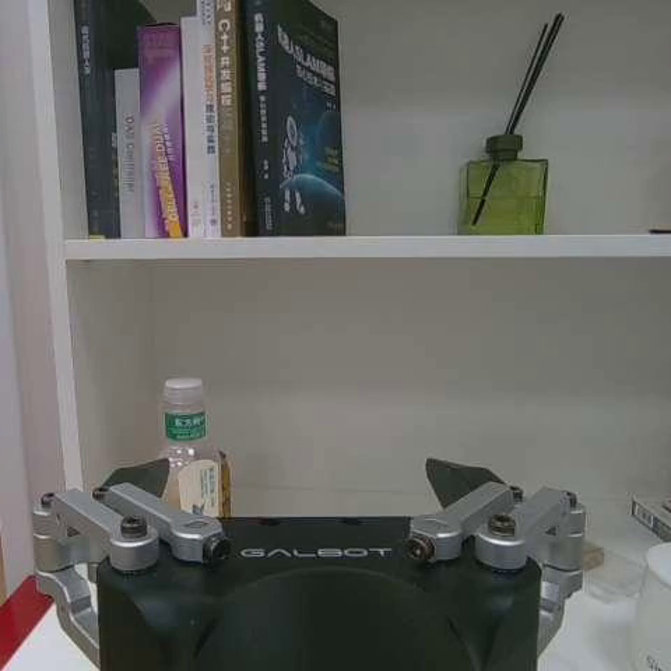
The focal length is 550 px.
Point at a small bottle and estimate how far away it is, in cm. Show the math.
Location: (502, 185)
Edges: (462, 184), (545, 184)
Apparent size = 545 - 462 = 83 px
True size: about 9.4 cm
Depth = focal length * true size / apparent size = 550 * 9.4 / 83 = 62.3 cm
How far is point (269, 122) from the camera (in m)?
0.515
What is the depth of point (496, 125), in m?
0.663
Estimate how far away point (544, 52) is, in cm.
62.4
